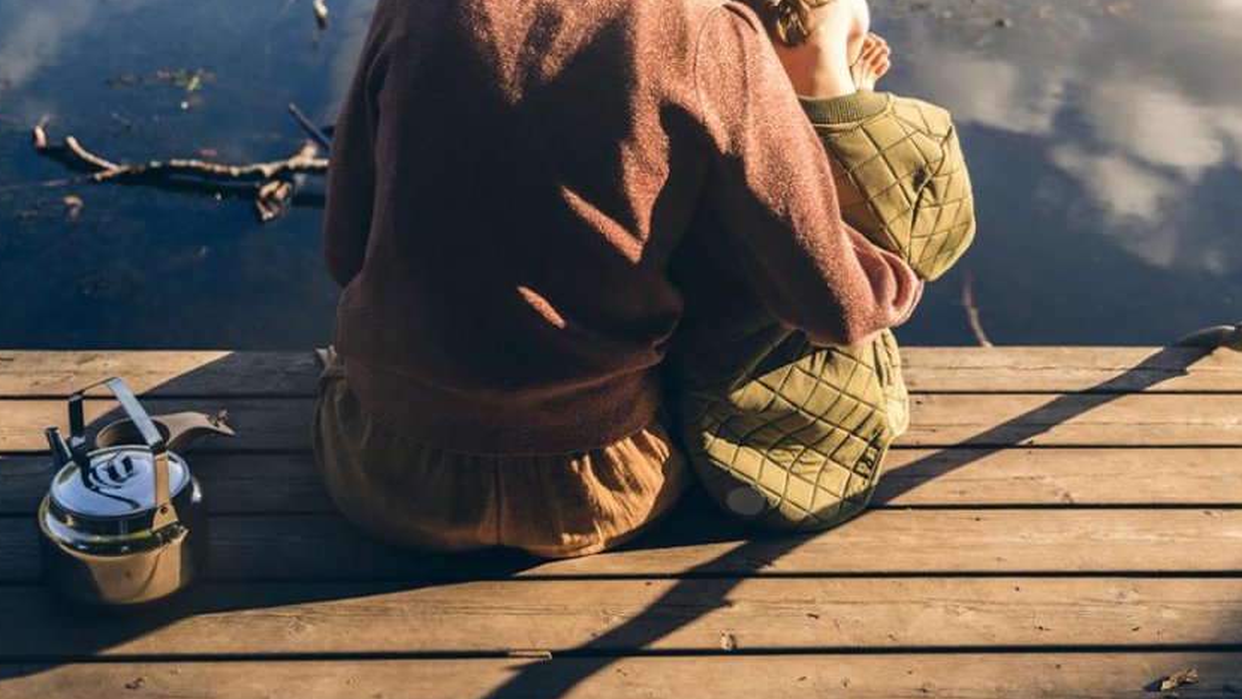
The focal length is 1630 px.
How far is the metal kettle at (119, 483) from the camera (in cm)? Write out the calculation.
Edges: (116, 376), (116, 607)
Real size ≈ 29.2 cm
Size in pixels = 607 - 376 = 231 px
Depth = focal length * real size / size in pixels = 1630 * 29.2 / 231 = 206.0 cm
